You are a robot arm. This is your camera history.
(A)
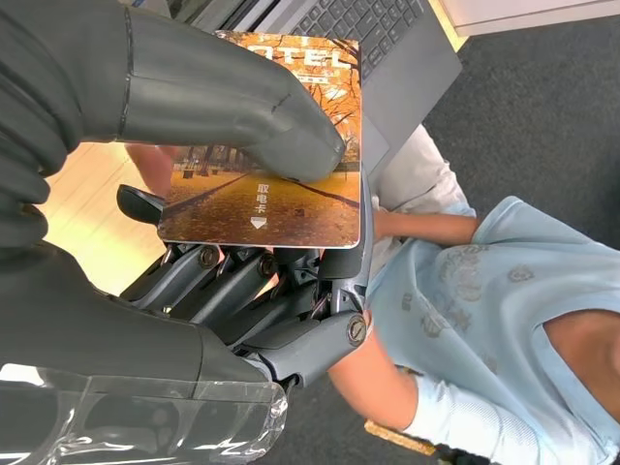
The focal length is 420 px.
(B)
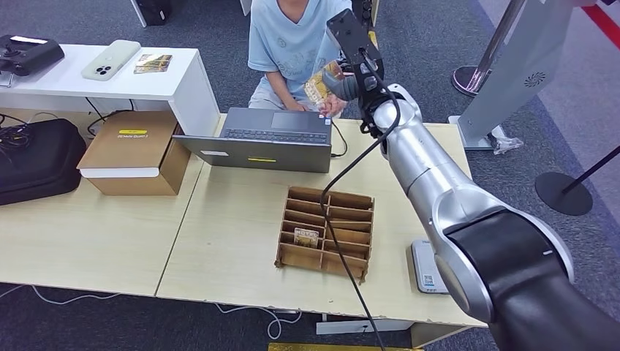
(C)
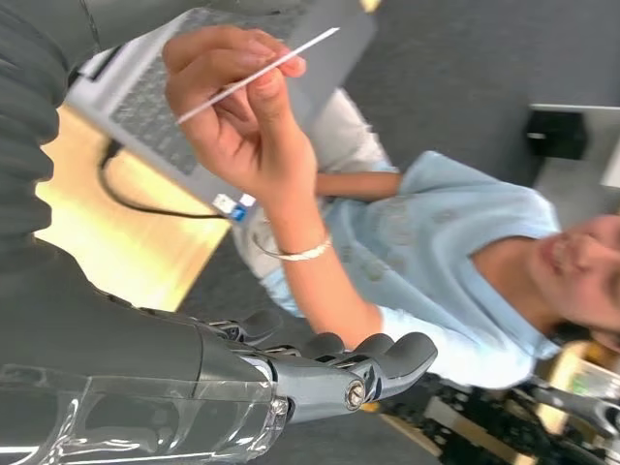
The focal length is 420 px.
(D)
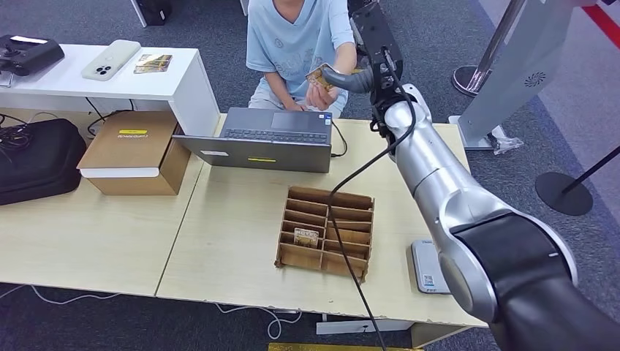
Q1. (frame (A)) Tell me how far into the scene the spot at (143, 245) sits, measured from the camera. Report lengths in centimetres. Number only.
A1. 45.0

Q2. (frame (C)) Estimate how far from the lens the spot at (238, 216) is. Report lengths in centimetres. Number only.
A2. 54.8

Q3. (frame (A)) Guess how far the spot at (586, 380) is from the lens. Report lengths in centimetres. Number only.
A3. 52.8

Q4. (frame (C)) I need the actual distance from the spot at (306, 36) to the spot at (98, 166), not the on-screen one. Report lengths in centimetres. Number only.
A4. 30.2

